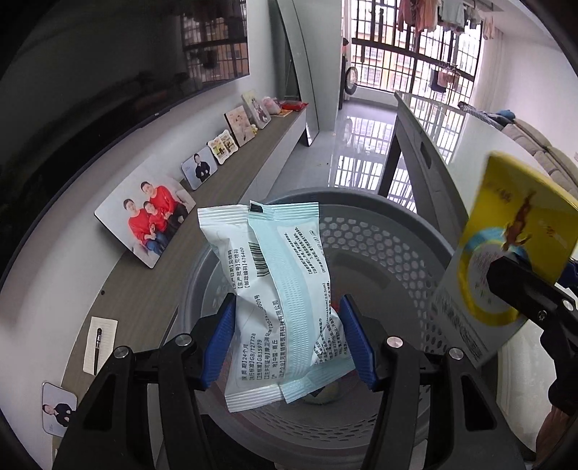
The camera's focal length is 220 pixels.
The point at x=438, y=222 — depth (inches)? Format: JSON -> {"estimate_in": 13.2}
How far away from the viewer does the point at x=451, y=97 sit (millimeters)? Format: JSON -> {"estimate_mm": 2318}
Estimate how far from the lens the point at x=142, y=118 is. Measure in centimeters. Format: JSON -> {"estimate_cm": 45.8}
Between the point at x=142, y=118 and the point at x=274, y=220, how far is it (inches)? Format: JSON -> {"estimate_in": 24.8}
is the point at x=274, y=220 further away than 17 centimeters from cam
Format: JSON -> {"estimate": false}
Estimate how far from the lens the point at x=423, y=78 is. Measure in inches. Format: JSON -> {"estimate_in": 95.8}
